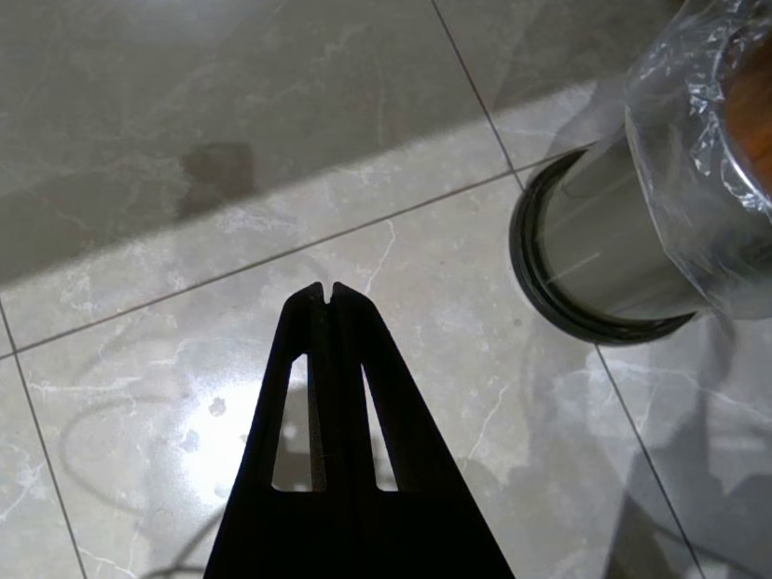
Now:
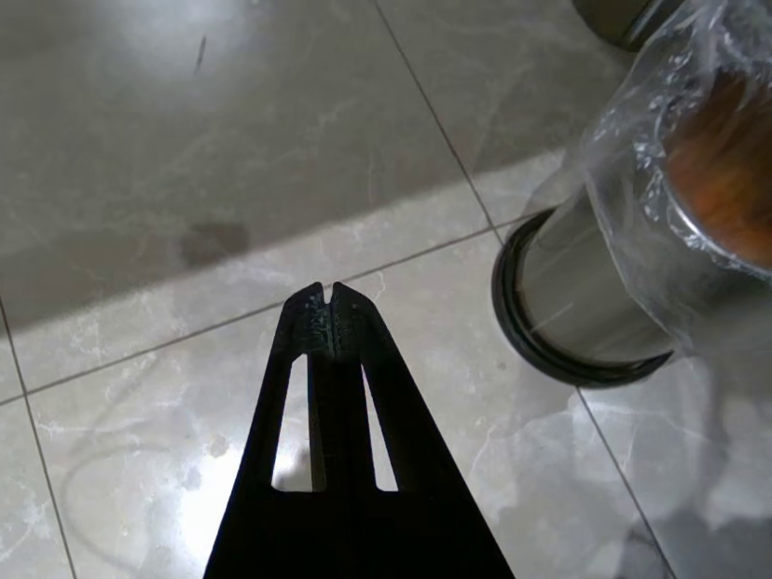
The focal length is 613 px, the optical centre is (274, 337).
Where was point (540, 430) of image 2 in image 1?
[555, 390]
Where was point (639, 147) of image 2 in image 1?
[693, 89]
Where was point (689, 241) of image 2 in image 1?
[744, 200]
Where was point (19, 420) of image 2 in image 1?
[9, 379]
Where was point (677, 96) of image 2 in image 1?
[742, 26]
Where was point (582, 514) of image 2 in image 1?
[594, 476]
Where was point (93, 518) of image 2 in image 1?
[90, 481]
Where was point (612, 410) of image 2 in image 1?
[630, 369]
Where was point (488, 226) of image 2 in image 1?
[508, 169]
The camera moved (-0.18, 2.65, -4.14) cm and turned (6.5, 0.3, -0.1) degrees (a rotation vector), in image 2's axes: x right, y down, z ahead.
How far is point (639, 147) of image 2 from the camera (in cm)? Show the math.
In image 1: (693, 89)
Lens distortion: small
Corrected for the turn = (693, 89) rotated by (-6.5, -0.3, 0.1) degrees = (673, 168)
Parallax in x = 673 - 639 = 34 px
Pixels from centre = 673 - 274 = 399 px
Depth = (focal length · move right - pixels from centre · move ahead) / parallax = (613 · (-0.18) - 399 · (-4.14)) / 34 = (-110.34 - (-1651.86)) / 34 = 1541.52 / 34 = 45.3 cm
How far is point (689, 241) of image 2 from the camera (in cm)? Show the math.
In image 1: (744, 200)
Lens distortion: small
Corrected for the turn = (744, 200) rotated by (-6.5, -0.3, 0.1) degrees = (731, 273)
Parallax in x = 731 - 689 = 42 px
Pixels from centre = 731 - 274 = 457 px
Depth = (focal length · move right - pixels from centre · move ahead) / parallax = (613 · (-0.18) - 457 · (-4.14)) / 42 = (-110.34 - (-1891.98)) / 42 = 1781.64 / 42 = 42.4 cm
